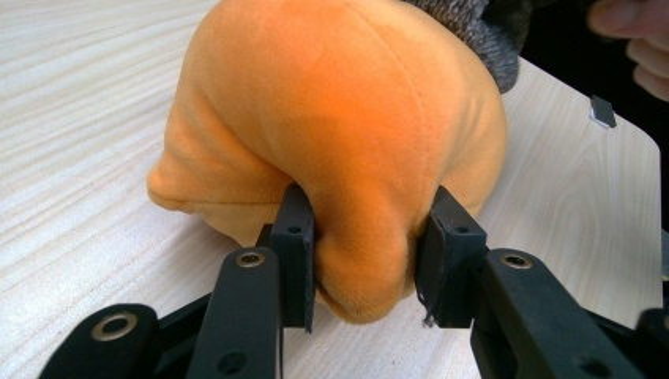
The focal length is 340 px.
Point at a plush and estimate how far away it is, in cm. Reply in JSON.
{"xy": [347, 119], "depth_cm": 7.4}
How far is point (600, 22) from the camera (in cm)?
12.9
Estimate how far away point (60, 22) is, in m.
0.214
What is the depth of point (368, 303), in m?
0.081
